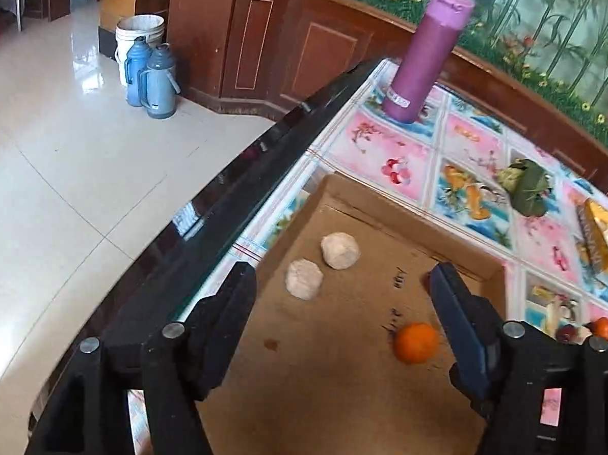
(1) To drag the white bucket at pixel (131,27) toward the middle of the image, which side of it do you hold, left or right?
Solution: right
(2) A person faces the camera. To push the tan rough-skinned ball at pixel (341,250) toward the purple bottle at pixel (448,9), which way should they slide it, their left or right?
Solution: left
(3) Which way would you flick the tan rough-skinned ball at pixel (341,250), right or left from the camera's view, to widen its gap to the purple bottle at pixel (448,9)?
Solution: left
